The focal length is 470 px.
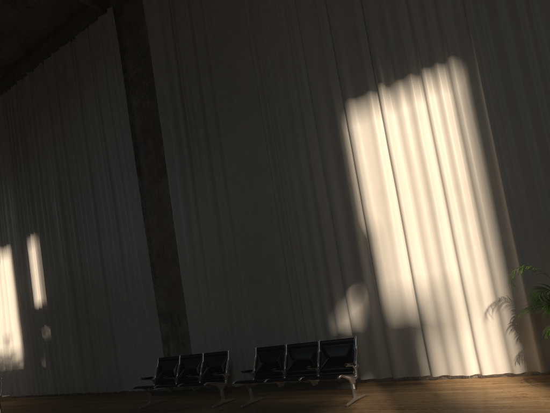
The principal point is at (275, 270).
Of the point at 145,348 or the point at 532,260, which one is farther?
the point at 145,348

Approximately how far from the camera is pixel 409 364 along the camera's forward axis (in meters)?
7.00

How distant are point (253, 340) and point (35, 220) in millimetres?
7795

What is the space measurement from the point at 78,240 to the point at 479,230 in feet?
30.5

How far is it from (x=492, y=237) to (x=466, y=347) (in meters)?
1.54

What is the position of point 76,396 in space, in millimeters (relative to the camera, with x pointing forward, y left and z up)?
(11947, 5037, -3190)

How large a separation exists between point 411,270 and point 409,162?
1.59 m

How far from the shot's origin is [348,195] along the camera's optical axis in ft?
24.4

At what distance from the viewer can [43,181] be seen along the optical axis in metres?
12.4

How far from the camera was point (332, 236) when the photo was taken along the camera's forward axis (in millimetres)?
7732

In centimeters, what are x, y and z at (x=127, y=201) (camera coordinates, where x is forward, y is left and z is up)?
(1060, 331, 154)

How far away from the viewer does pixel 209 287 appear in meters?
9.22

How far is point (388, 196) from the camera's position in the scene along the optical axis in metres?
7.10

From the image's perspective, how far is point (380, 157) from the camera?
23.4ft

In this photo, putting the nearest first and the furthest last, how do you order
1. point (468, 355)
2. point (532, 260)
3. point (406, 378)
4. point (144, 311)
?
point (532, 260) → point (468, 355) → point (406, 378) → point (144, 311)

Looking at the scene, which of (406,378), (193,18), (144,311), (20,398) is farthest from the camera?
(20,398)

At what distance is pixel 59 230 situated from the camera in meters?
12.1

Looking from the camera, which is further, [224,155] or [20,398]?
[20,398]

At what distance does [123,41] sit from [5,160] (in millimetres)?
5579

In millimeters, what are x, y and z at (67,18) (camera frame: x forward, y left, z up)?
(11820, 5198, 6299)

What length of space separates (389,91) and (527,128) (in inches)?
80.3

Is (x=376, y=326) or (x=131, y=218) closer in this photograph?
(x=376, y=326)

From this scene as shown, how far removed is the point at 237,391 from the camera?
8721mm
